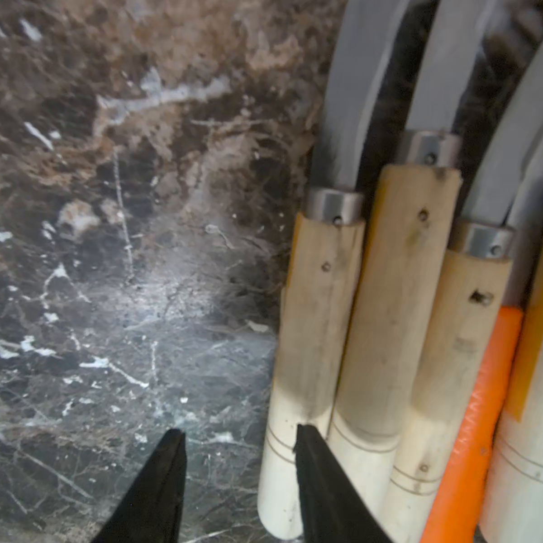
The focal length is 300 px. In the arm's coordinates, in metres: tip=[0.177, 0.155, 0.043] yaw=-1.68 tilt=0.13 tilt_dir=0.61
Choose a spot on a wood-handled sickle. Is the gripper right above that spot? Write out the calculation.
Wood-handled sickle: pixel (321, 306)
Going straight down, the gripper lands at: (250, 367)
Error right in the image ≈ 0.022 m
Error up in the image ≈ 0.039 m
Image right, in the arm's axes = (cos(yaw), sin(yaw)) = (cos(-1.68), sin(-1.68)) = (-0.109, -0.994)
Image up, in the arm's axes = (-sin(yaw), cos(yaw)) = (0.994, -0.109)
Move = error right × image right + error up × image up = 0.022 × (-0.109, -0.994) + 0.039 × (0.994, -0.109) = (0.036, -0.026) m
Goal = tip + move = (0.177, 0.155) + (0.036, -0.026) = (0.213, 0.129) m
Length of the move = √(0.036² + (-0.026)²) = 0.044 m
Lined up (within 0.02 m)? 0.044 ≥ 0.02, so no
